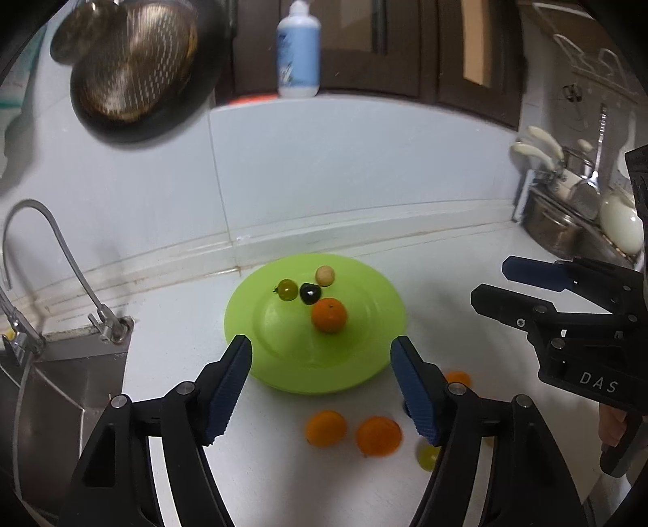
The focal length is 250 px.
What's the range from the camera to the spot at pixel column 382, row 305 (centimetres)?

approx. 30 cm

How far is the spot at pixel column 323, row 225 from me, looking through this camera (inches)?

approx. 16 in

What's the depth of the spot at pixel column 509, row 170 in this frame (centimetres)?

approx. 45 cm

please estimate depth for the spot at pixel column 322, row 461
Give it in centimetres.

approx. 18 cm

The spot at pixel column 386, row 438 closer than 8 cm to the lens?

no

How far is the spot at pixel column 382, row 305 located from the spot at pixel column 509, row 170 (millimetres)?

approx. 513 mm

